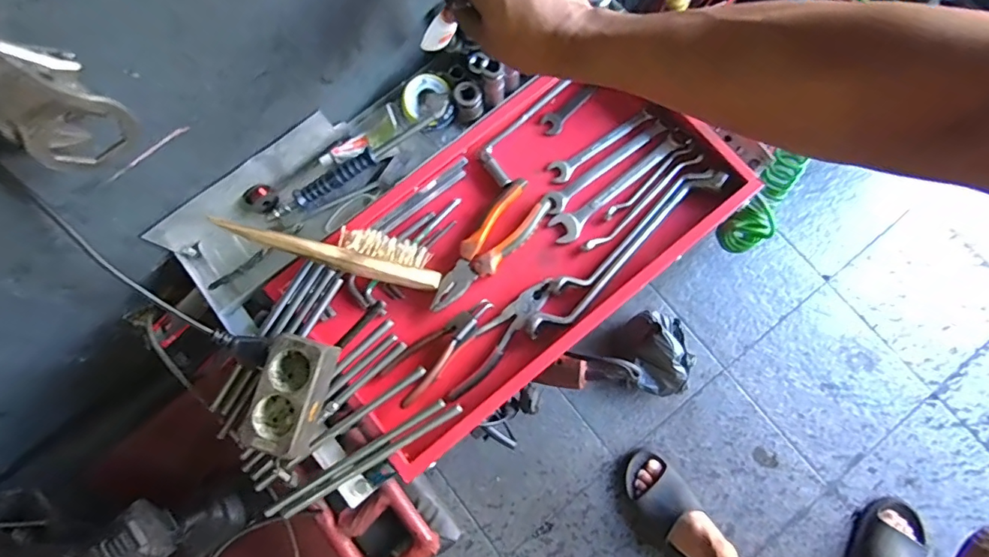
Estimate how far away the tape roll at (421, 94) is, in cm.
55.4
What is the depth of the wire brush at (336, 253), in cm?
51.0
